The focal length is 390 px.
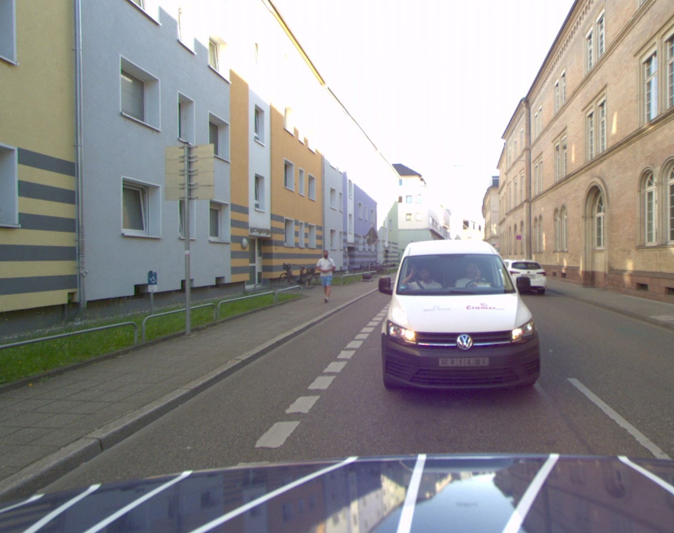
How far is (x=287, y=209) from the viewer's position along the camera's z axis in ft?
63.7

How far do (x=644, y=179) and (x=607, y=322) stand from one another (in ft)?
20.9

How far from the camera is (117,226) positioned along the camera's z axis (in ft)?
33.3

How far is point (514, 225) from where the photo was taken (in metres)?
33.8

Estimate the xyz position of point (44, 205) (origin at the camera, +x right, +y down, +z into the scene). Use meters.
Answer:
(-5.17, -1.14, 8.55)

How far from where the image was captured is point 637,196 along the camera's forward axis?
39.5 ft

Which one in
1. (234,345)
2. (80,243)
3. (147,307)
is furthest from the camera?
(147,307)

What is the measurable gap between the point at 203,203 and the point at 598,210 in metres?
17.4

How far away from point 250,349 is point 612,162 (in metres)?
15.5

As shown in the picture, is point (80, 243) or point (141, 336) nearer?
point (141, 336)

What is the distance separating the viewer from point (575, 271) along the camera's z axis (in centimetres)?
1822

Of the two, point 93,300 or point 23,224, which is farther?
point 93,300

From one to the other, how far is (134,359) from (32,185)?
3941 millimetres

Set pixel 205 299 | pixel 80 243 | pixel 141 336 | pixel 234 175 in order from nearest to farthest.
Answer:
pixel 141 336 → pixel 80 243 → pixel 205 299 → pixel 234 175

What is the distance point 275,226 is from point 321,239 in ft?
21.0

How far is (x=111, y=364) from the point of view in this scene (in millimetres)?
6499

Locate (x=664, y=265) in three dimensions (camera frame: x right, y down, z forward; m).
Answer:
(10.27, 0.00, 10.36)

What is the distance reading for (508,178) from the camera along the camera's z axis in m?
36.8

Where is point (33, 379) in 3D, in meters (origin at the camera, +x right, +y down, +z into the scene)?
(-3.58, 1.38, 5.79)

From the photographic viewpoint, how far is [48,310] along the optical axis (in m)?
8.66

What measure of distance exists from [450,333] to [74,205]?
324 inches

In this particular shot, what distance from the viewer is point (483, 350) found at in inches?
140
